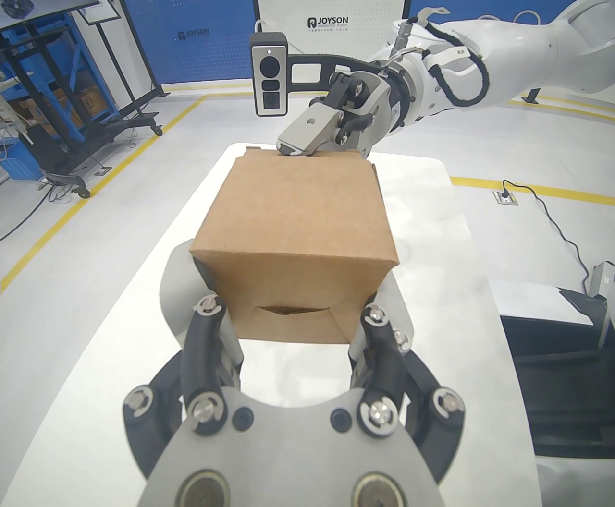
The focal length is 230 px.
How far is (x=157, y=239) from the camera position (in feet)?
4.30

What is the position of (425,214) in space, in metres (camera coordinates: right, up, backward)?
(0.272, 0.088, -0.468)

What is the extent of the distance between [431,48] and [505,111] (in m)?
2.92

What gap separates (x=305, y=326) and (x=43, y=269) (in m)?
1.84

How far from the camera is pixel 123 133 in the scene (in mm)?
2291

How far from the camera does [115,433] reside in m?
0.25

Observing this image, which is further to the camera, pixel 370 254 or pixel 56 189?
pixel 56 189

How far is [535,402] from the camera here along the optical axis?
493 mm

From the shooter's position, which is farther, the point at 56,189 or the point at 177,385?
the point at 56,189

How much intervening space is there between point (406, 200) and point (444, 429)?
510 millimetres

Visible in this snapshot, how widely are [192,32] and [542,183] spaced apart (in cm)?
353.9

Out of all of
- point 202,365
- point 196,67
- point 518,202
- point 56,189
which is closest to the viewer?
point 202,365

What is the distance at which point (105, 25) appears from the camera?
2115 millimetres

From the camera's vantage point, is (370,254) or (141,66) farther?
(141,66)

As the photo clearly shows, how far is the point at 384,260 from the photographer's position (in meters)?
0.08

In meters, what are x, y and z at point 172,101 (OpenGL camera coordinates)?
(-1.531, 1.978, -2.799)

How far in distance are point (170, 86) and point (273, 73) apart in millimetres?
3749

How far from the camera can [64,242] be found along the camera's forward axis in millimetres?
1357

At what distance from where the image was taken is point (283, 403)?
0.27 meters

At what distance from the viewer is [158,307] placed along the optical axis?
0.36 metres

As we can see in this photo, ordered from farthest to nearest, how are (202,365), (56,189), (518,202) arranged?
1. (56,189)
2. (518,202)
3. (202,365)

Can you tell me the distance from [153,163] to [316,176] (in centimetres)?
220.6

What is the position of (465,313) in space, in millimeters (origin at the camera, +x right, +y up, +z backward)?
(260, -85, -339)
